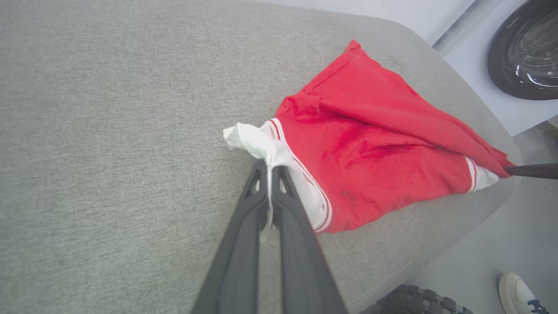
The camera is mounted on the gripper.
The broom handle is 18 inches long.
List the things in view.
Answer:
cloth, gripper, table, shoe, floor
Could you tell me how far apart point (194, 94) and point (60, 254) really are? A rough figure will do.
Answer:
18 centimeters
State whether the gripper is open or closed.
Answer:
The gripper is closed on a piece of white fabric.
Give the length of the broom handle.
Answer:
18 inches
the depth at point (194, 94)? A rough figure will do.
Answer:
24 centimeters
Tell me the distance from the camera to the floor at (501, 244). A rough figure will do.
Answer:
76 centimeters
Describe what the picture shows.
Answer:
A gripper holds the white edge of a crumpled red cloth with white stripes on a grey tabletop, while something dark touches the cloth's far end.
